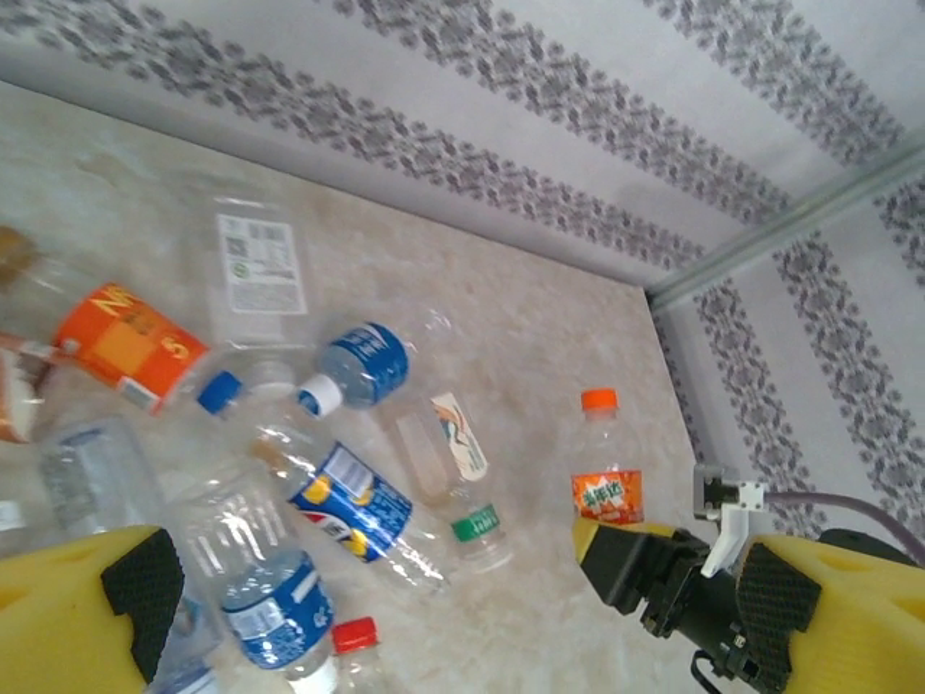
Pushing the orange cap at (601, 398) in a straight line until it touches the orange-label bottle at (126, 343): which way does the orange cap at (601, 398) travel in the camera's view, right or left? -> left
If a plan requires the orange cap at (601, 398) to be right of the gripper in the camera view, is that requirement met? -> yes
